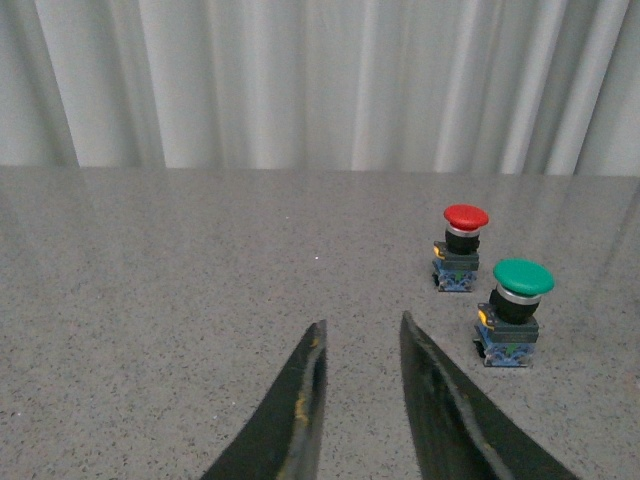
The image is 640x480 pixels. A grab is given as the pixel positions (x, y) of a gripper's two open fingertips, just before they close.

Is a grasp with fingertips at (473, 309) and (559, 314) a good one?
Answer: Yes

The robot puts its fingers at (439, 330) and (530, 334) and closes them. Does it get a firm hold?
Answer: No

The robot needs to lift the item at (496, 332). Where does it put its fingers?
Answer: [[470, 295], [559, 322]]

